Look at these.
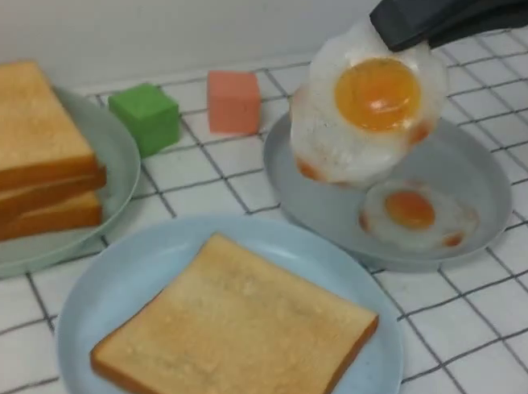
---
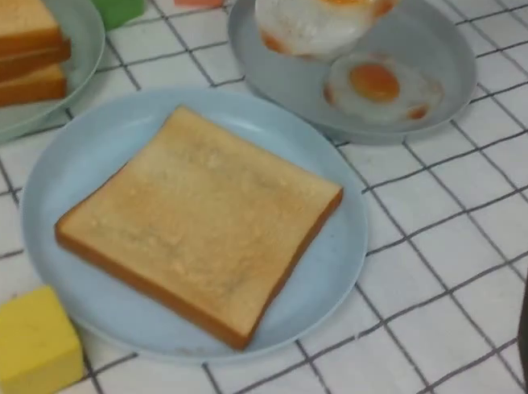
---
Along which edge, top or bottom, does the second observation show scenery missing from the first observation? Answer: bottom
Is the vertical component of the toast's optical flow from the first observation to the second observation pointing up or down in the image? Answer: up
